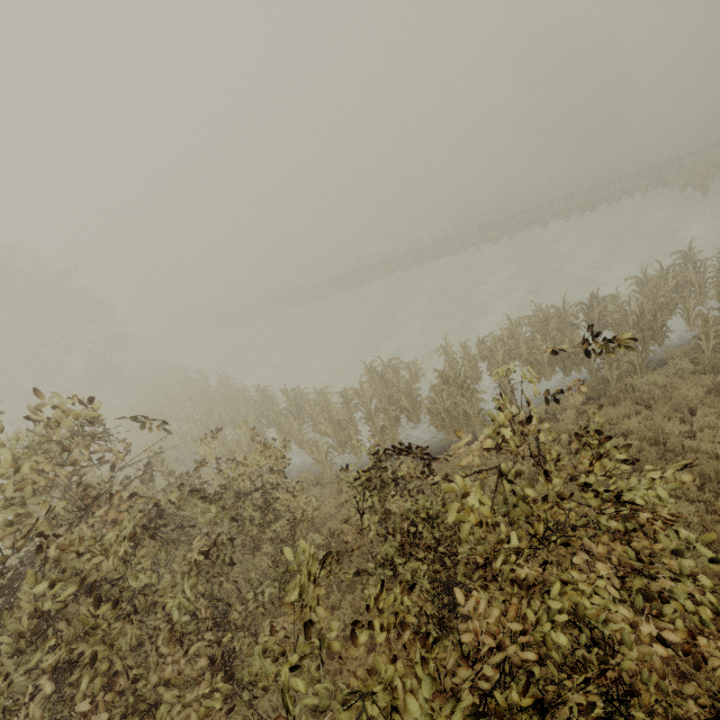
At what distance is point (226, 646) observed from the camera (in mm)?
5156

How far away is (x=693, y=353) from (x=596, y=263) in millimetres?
12681

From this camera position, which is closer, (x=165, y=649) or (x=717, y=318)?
(x=165, y=649)

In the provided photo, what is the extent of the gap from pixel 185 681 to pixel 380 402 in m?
9.51

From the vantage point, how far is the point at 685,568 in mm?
2492

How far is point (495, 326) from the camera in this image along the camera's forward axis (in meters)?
18.2

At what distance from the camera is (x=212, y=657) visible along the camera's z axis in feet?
15.0

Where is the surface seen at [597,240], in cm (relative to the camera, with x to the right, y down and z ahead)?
(1570, -790, 2375)

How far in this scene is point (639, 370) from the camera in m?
9.74

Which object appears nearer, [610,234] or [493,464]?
[493,464]

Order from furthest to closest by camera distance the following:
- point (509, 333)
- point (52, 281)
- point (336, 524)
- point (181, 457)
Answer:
point (52, 281)
point (181, 457)
point (509, 333)
point (336, 524)

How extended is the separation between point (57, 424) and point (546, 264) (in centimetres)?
2606

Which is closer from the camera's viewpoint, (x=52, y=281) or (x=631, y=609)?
(x=631, y=609)

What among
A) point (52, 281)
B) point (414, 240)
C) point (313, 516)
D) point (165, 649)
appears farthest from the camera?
point (414, 240)
